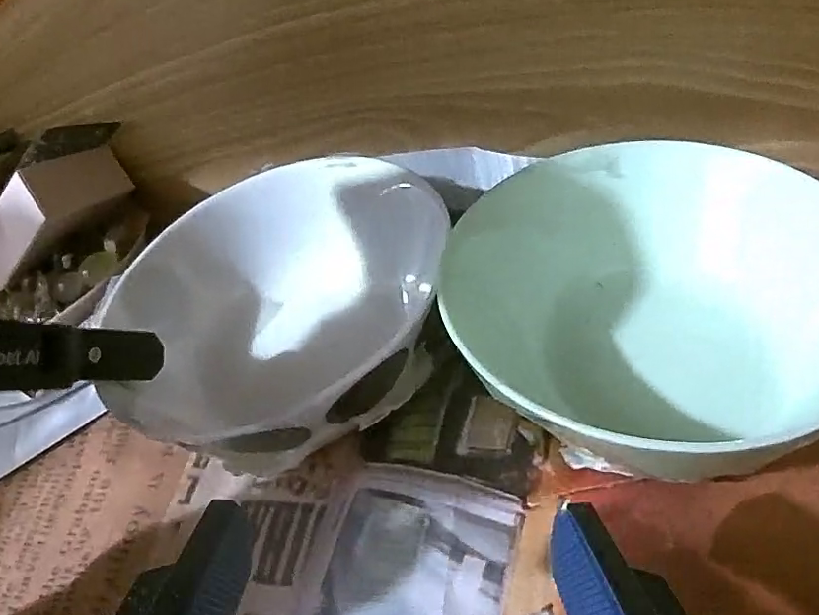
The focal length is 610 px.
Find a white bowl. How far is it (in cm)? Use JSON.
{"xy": [277, 326], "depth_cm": 26.0}
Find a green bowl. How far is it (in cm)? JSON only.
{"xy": [672, 306], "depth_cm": 20.5}
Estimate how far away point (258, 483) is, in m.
0.21
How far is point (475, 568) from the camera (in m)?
0.17
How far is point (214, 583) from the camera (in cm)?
9.2
